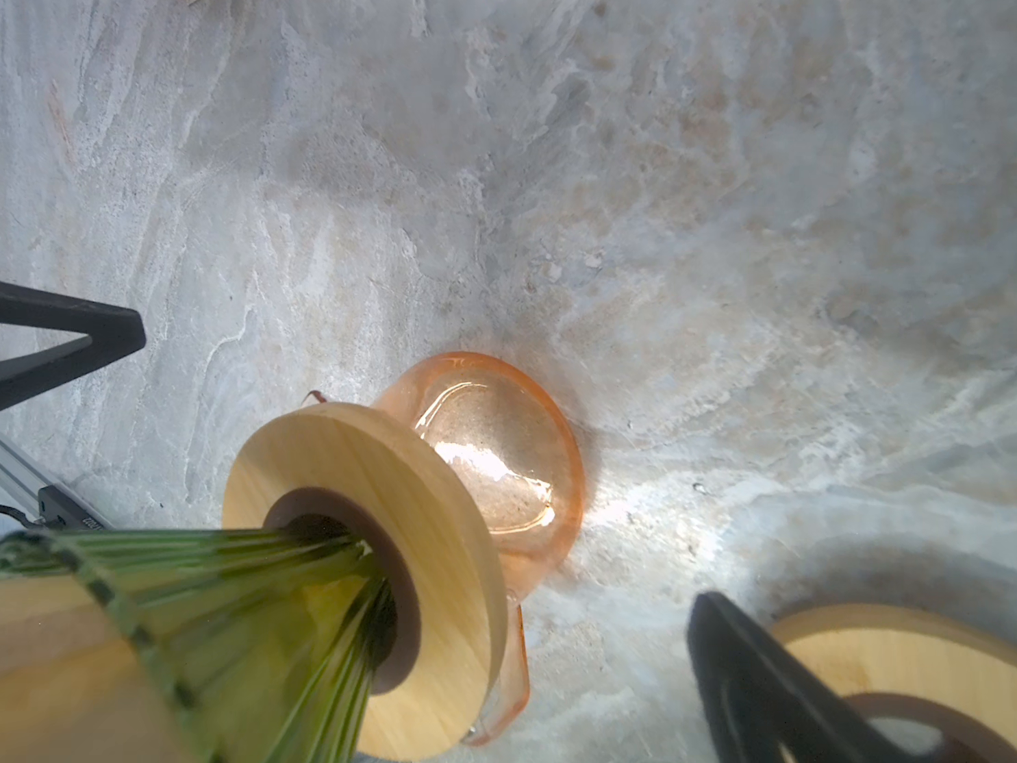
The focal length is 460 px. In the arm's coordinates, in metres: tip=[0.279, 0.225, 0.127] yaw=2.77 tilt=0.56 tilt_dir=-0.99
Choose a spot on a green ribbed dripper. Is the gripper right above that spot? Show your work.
Green ribbed dripper: pixel (256, 618)
Spot straight below the gripper: (594, 442)
Gap right in the picture ≈ -0.037 m
Gap up in the picture ≈ 0.002 m
Picture right, in the arm's axes = (cos(yaw), sin(yaw)) = (cos(2.77), sin(2.77)) = (-0.932, 0.363)
Picture up, in the arm's axes = (-sin(yaw), cos(yaw)) = (-0.363, -0.932)
Move = gap right × picture right + gap up × picture up = -0.037 × (-0.932, 0.363) + 0.002 × (-0.363, -0.932) = (0.034, -0.015) m
New position = tip + move = (0.279, 0.225) + (0.034, -0.015) = (0.313, 0.210) m
Distance to move = √(0.034² + (-0.015)²) = 0.037 m
Lined up (within 0.02 m)? 0.037 ≥ 0.02, so no
